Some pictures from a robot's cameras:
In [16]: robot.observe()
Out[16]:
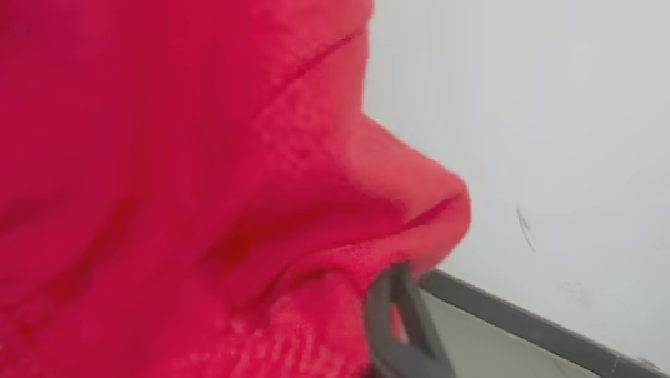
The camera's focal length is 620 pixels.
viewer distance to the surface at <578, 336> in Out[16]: 86 cm
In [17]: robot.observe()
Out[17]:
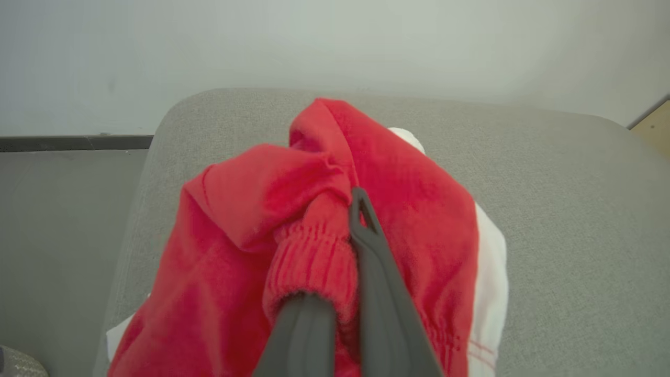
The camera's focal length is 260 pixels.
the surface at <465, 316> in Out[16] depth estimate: 96 cm
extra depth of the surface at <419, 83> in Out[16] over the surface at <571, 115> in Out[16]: 12 cm
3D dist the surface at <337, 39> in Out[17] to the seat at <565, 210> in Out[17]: 53 cm
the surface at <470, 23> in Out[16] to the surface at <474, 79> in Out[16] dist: 7 cm
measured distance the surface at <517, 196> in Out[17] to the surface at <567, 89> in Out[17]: 63 cm
